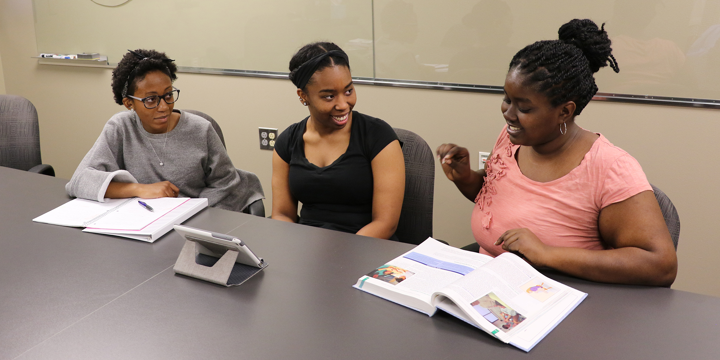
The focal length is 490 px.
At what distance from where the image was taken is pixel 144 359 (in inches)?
38.2

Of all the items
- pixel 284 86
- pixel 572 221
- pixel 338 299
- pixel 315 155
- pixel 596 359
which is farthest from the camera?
pixel 284 86

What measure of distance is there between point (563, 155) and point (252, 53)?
88.3 inches

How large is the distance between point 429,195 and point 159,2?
250cm

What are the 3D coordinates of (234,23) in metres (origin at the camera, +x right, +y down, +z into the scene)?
(-0.79, -0.98, 3.10)

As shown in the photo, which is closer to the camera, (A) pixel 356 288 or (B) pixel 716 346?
(B) pixel 716 346

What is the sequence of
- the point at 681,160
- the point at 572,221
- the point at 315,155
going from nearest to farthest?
the point at 572,221, the point at 315,155, the point at 681,160

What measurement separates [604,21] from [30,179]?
2537 millimetres

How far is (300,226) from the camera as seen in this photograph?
1.58m

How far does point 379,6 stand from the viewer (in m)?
2.66

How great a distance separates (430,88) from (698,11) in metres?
1.20

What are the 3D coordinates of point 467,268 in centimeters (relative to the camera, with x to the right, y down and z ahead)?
(27, 22, 123)

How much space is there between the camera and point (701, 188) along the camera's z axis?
219cm

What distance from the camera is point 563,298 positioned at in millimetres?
1104

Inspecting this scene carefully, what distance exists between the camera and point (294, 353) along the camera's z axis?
3.19 ft

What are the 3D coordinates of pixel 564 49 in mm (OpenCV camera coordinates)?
(548, -350, 1321)

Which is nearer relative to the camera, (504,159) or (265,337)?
(265,337)

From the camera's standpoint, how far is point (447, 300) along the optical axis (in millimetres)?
1076

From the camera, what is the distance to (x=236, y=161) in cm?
337

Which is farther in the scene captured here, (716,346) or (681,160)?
(681,160)

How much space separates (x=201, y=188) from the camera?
209 centimetres

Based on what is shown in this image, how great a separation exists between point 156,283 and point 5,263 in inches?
18.8

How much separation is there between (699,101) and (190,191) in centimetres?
219
